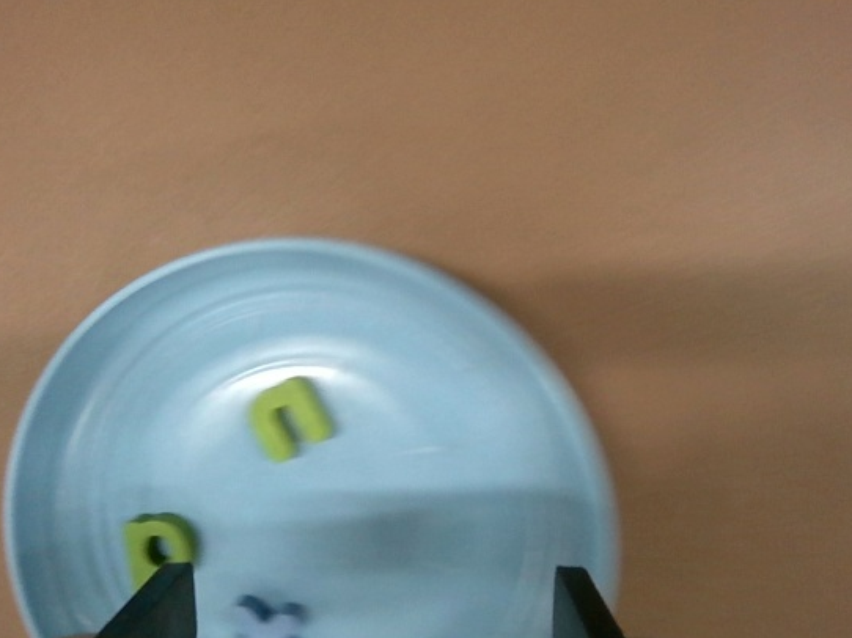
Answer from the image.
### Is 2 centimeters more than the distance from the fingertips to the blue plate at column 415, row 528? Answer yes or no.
no

